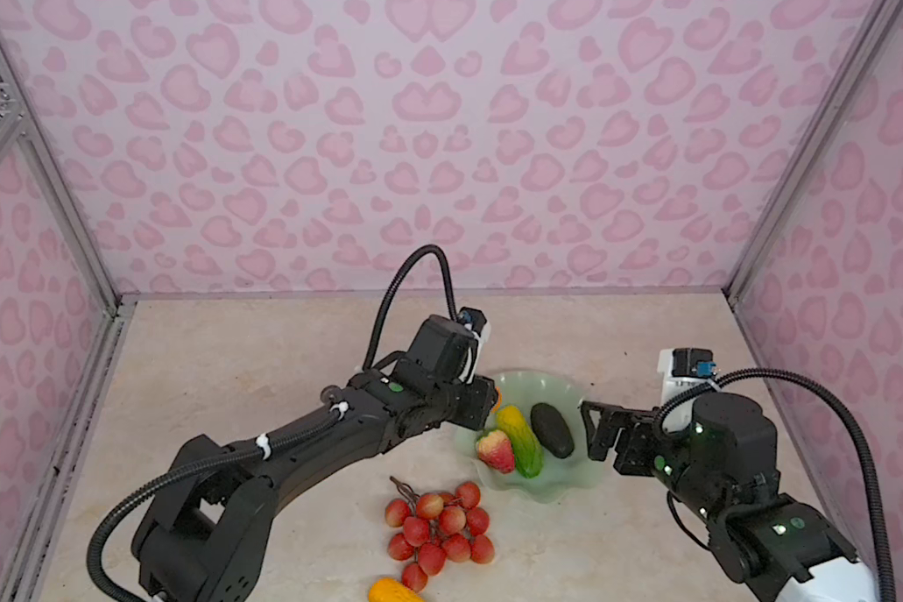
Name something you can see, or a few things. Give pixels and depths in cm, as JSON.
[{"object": "red lychee bunch", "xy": [432, 530], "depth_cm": 89.6}]
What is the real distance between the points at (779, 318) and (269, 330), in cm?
90.7
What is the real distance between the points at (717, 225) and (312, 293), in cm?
74.4
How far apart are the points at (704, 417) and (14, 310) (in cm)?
94.6
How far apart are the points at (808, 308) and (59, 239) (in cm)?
126.0
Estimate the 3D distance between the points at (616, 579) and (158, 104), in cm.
94.9
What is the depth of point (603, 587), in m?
0.89
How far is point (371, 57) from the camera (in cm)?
93.9
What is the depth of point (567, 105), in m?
0.99
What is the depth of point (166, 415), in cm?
106.9
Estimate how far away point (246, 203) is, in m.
1.12
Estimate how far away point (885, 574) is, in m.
0.50
